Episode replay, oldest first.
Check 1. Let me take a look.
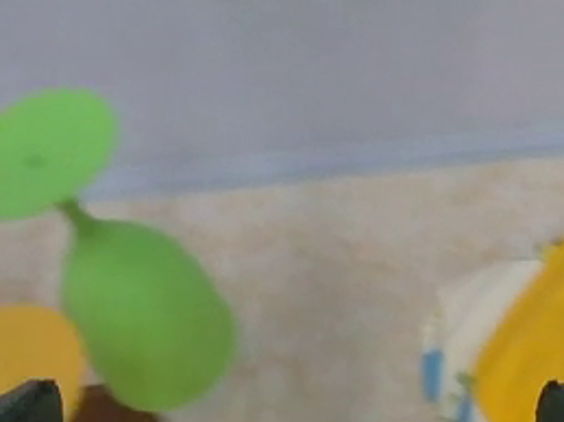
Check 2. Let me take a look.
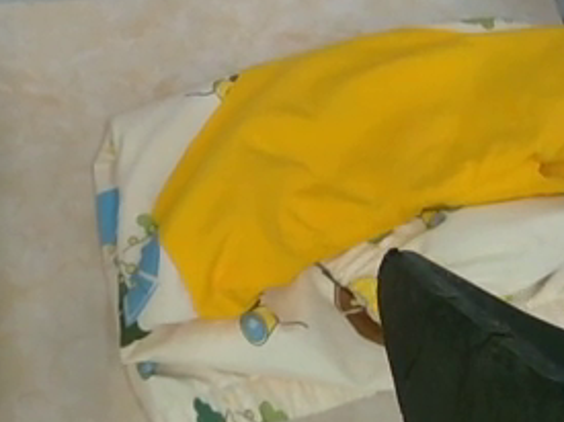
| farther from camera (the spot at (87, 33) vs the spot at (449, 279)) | The spot at (87, 33). |
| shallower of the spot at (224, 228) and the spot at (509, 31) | The spot at (224, 228). |
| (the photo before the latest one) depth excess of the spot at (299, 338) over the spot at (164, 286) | 0.145m. |
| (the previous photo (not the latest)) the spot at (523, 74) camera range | 0.583m. |
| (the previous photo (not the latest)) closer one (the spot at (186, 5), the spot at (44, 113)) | The spot at (44, 113). |
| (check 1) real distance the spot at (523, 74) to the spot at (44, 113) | 0.337m. |
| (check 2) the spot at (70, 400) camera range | 0.433m. |
